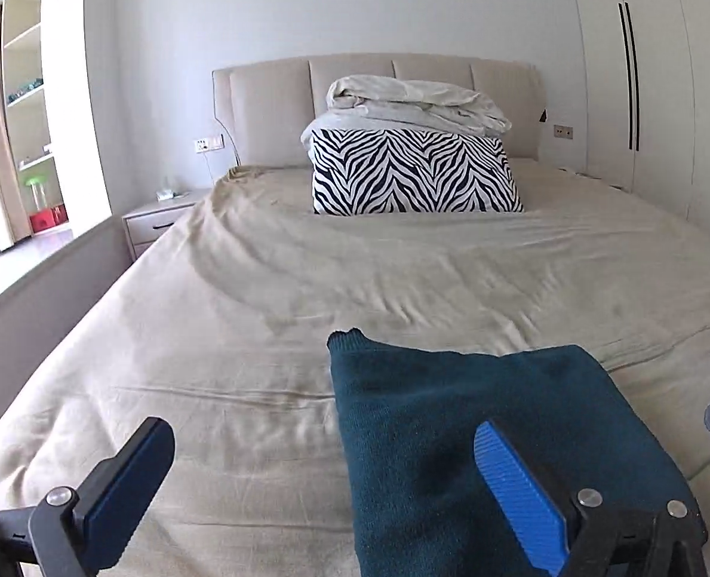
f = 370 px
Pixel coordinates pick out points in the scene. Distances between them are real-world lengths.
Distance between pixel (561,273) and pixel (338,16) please I get 205.7 centimeters.
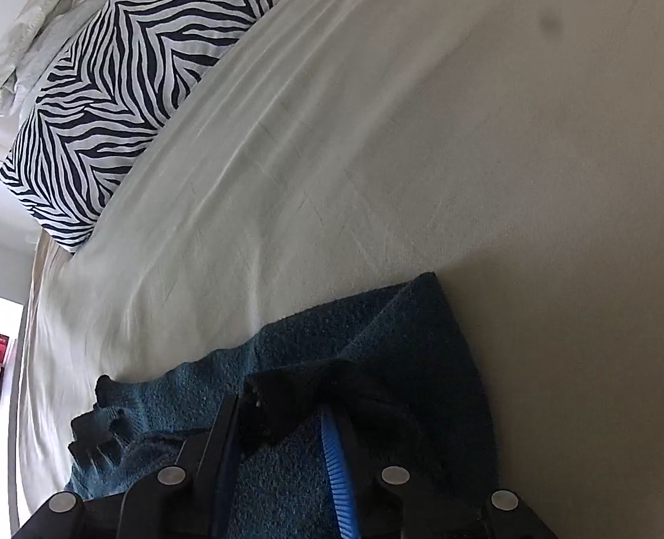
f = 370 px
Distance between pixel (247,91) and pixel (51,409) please I get 47.2 centimeters.
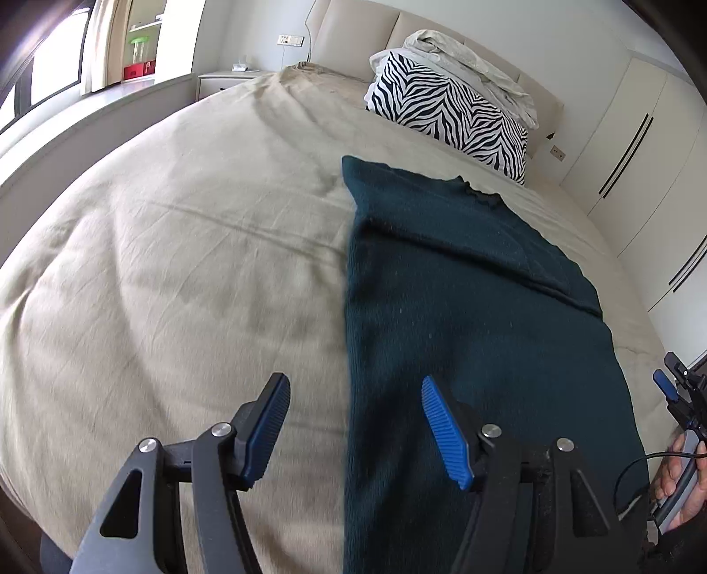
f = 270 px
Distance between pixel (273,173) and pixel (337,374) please I get 24.2 centimeters.
